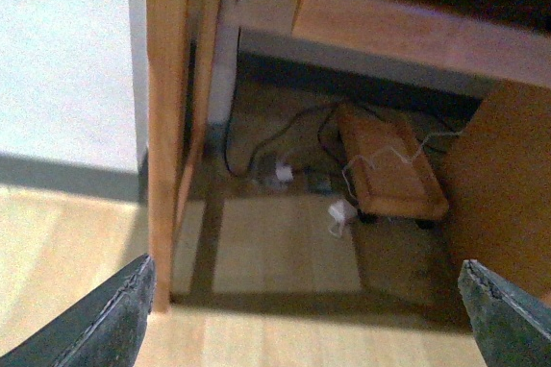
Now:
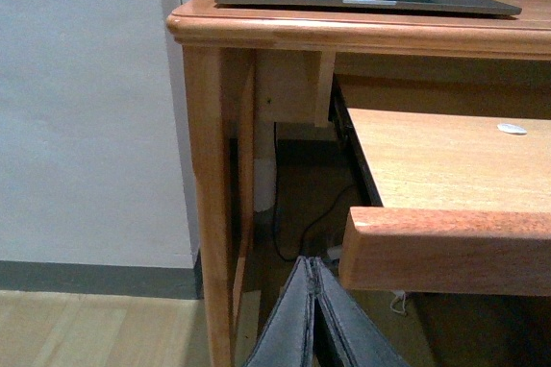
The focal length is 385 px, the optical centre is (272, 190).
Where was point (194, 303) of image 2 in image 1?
[136, 207]
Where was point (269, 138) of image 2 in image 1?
[231, 44]
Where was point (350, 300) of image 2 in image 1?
on the gripper
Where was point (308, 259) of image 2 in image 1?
on the gripper
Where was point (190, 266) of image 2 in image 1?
[135, 169]
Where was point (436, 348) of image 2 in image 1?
[363, 270]
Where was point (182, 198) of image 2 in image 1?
[130, 94]
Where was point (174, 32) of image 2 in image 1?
out of view
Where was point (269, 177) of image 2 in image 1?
[226, 87]
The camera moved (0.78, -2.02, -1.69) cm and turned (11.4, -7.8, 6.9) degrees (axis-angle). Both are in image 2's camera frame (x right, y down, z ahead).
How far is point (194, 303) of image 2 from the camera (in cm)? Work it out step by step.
Same point in image 1: (136, 207)
Lens distortion: small
Without the rotation = (136, 207) rotated by (-11.4, 7.8, -6.9) degrees = (197, 297)
Shift in y = 297 - 303 = -6 px, too small to triangulate
Estimated depth ~ 96.2 cm
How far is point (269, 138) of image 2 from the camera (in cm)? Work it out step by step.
Same point in image 1: (231, 44)
Lens distortion: small
Without the rotation = (231, 44) rotated by (-11.4, 7.8, -6.9) degrees = (273, 130)
Shift in y = 130 - 138 = -8 px, too small to triangulate
Estimated depth ~ 99.0 cm
